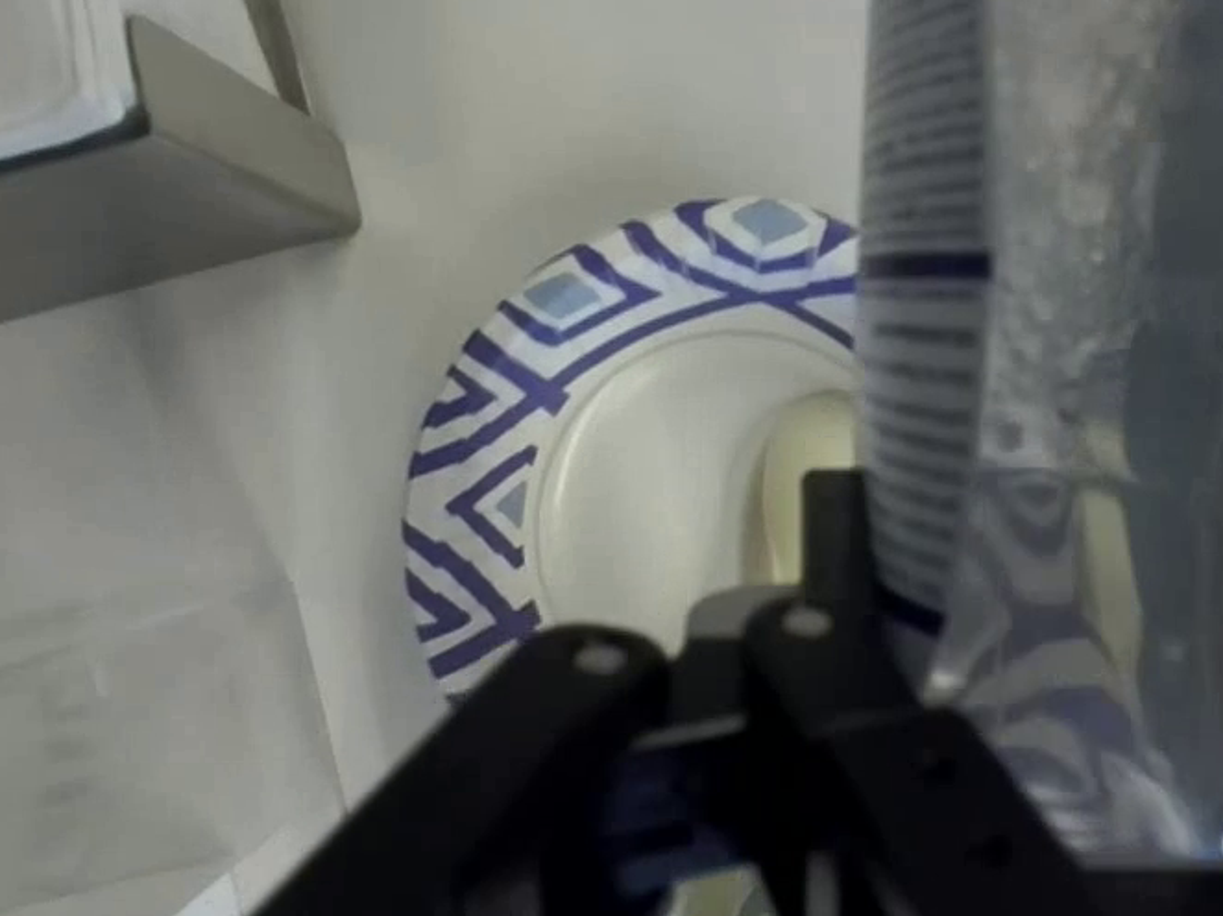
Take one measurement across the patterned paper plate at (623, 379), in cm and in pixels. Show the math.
True size ~ 13.2 cm
Edge pixels: (452, 695), (761, 198)
Apparent size = sqrt((761 - 452)**2 + (695 - 198)**2) = 585 px
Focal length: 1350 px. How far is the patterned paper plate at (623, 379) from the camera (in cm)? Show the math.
Distance = focal length * true size / apparent size = 1350 * 13.2 / 585 = 30.5 cm
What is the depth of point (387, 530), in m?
0.341
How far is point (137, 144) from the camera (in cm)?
22.8
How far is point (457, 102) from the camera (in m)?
0.340
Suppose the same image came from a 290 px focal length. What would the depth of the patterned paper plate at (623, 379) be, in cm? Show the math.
Distance = focal length * true size / apparent size = 290 * 13.2 / 585 = 6.5 cm
